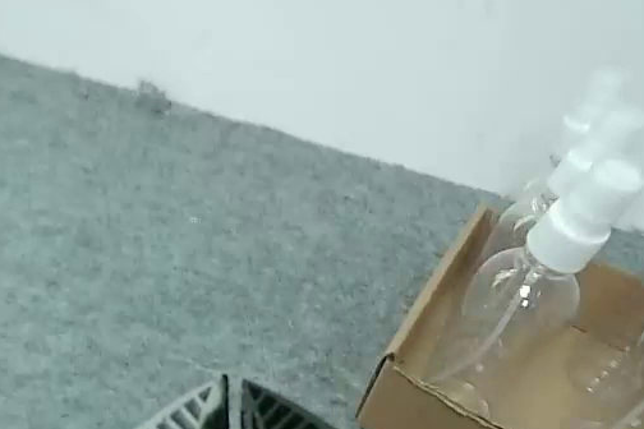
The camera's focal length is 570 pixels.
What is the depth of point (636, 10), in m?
0.41
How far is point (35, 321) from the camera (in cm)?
30.5
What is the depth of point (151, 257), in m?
0.36
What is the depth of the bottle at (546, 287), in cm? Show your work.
True size ≈ 3.9 cm
Opposite edges: (504, 250), (576, 313)
Size in pixels = √((576 - 504)² + (313 - 250)²) = 96 px
Distance = focal length × true size / size in pixels = 570 × 3.9 / 96 = 23.2 cm
